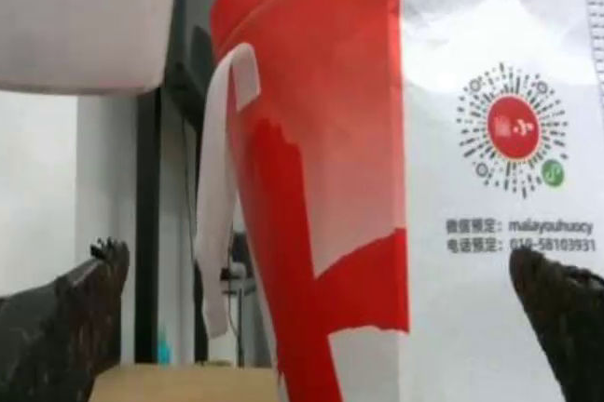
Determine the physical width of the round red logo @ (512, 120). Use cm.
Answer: Approximately 2.2 cm.
